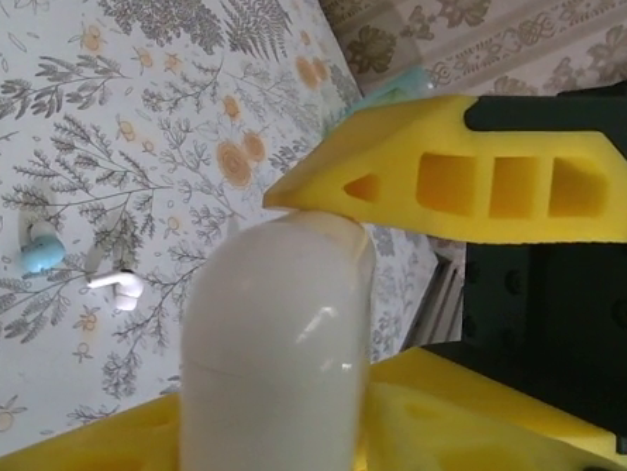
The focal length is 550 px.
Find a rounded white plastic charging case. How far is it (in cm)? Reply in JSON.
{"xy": [275, 354], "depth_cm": 5.7}
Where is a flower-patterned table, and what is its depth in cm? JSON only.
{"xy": [247, 57], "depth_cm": 52.0}
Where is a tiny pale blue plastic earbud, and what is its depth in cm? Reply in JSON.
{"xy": [40, 251], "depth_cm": 26.6}
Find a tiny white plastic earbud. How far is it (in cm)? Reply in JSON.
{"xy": [116, 286], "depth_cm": 31.2}
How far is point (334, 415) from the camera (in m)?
0.061
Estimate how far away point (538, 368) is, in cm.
14.1
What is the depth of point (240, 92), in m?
0.489
